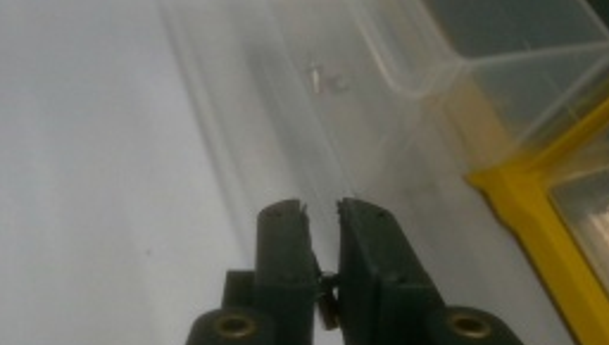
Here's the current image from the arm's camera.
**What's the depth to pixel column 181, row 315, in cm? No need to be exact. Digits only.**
19

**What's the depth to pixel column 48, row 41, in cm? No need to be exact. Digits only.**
24

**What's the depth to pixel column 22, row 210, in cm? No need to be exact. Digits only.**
19

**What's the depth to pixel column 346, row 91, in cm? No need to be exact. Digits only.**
21

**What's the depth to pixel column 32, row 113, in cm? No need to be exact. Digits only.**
21

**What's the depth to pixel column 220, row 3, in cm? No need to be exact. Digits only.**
28

